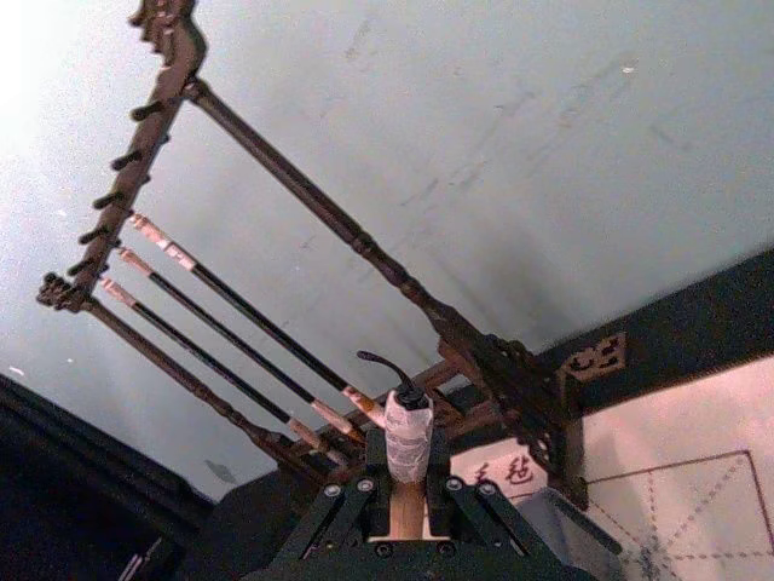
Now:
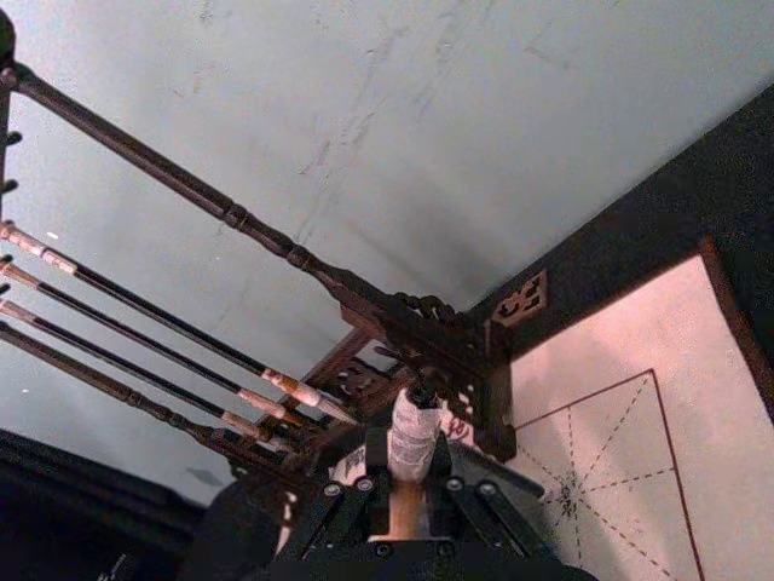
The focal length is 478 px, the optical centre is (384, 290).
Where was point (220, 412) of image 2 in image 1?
[286, 417]
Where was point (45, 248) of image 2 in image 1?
[171, 242]
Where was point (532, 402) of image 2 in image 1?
[608, 460]
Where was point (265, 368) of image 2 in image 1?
[346, 384]
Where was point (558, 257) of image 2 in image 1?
[638, 321]
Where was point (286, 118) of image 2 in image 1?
[401, 152]
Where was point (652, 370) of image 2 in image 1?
[747, 452]
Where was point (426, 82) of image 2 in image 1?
[545, 142]
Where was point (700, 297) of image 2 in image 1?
out of view
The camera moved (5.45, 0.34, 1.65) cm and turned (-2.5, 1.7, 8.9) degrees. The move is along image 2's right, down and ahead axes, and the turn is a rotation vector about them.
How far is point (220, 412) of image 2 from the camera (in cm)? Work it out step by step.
Same point in image 1: (286, 417)
Lens distortion: small
With the camera's turn undone = (286, 417) rotated by (2.5, -1.7, -8.9) degrees = (292, 410)
Shift in x = 292 - 220 = 72 px
Pixels from centre = 292 - 384 = -92 px
Depth = (focal length × move right - pixels from centre × move ahead) / shift = (478 × 5.45 - (-92) × 1.65) / 72 = (2605.1 - (-151.8)) / 72 = 2756.9 / 72 = 38.3 cm
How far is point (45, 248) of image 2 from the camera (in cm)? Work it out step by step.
Same point in image 1: (171, 242)
Lens distortion: small
With the camera's turn undone = (171, 242) rotated by (2.5, -1.7, -8.9) degrees = (146, 255)
Shift in x = 146 - 45 = 101 px
Pixels from centre = 146 - 384 = -238 px
Depth = (focal length × move right - pixels from centre × move ahead) / shift = (478 × 5.45 - (-238) × 1.65) / 101 = (2605.1 - (-392.7)) / 101 = 2997.8 / 101 = 29.7 cm
